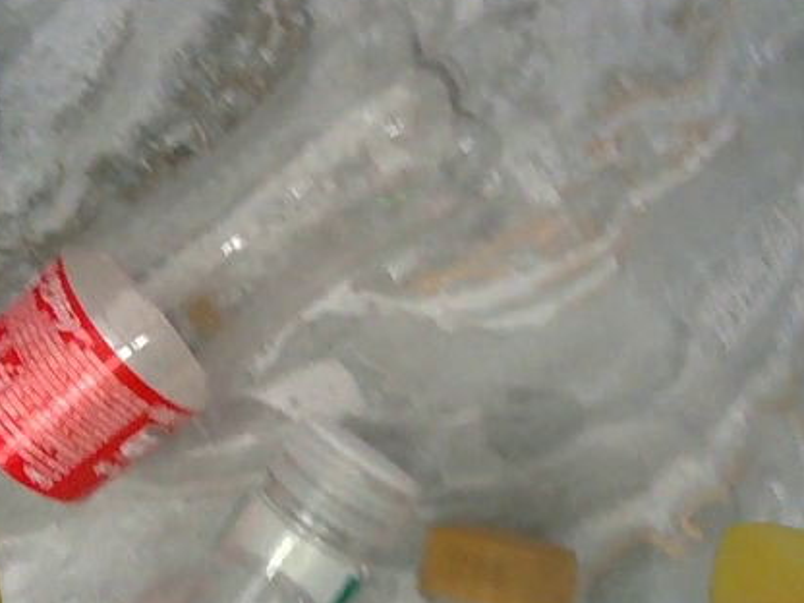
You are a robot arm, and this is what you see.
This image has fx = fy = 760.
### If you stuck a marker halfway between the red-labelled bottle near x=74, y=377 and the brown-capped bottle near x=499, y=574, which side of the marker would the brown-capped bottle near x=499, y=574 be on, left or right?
right

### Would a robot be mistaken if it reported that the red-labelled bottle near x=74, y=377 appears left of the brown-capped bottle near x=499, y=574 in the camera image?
no

